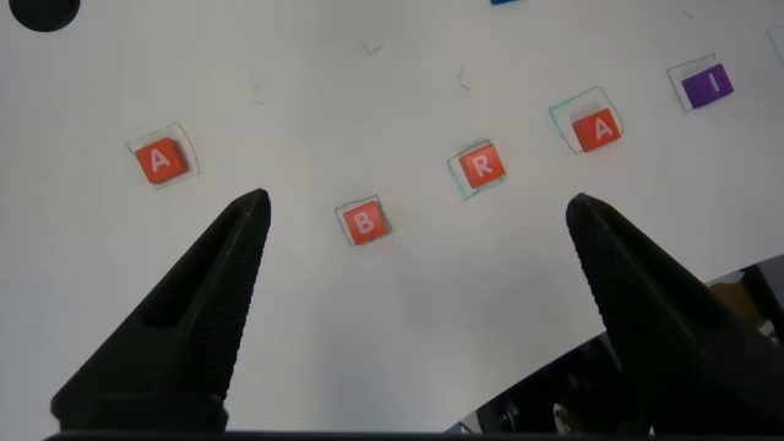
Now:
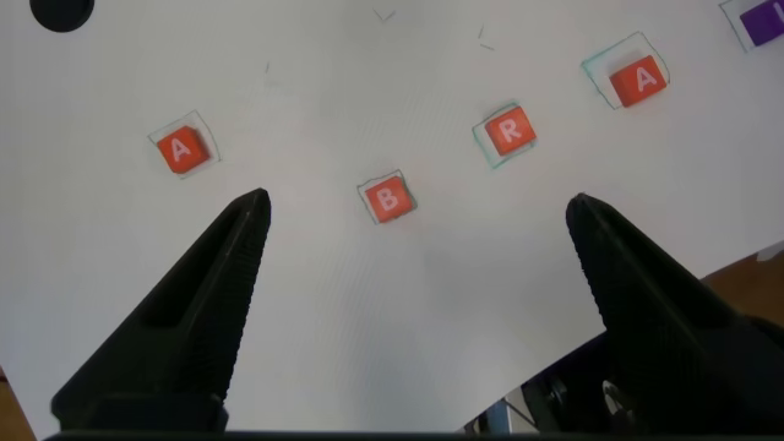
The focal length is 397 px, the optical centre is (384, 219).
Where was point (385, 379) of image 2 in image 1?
[351, 398]
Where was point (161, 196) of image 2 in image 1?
[134, 205]
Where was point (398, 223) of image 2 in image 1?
[373, 246]
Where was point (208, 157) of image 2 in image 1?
[187, 169]
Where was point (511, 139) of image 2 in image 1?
[483, 173]
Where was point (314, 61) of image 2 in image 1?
[301, 85]
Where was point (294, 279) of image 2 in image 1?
[266, 296]
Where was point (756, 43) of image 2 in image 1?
[694, 106]
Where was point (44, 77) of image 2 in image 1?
[17, 75]
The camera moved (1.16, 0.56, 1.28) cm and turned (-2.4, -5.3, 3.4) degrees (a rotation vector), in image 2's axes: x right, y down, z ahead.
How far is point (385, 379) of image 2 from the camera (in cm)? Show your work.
In image 1: (351, 398)
Lens distortion: small
Without the rotation = (351, 398) rotated by (2.4, 5.3, -3.4) degrees = (398, 379)
Parallax in x = 398 - 385 = 13 px
Pixels from centre = 398 - 384 = 14 px
Depth = (focal length * move right - pixels from centre * move ahead) / parallax = (397 * 1.16 - 14 * 1.28) / 13 = (460.52 - 17.92) / 13 = 442.6 / 13 = 34.0 cm
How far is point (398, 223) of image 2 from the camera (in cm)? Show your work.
In image 1: (373, 246)
Lens distortion: small
Without the rotation = (373, 246) rotated by (2.4, 5.3, -3.4) degrees = (411, 229)
Parallax in x = 411 - 398 = 13 px
Pixels from centre = 411 - 384 = 27 px
Depth = (focal length * move right - pixels from centre * move ahead) / parallax = (397 * 1.16 - 27 * 1.28) / 13 = (460.52 - 34.56) / 13 = 425.96 / 13 = 32.8 cm
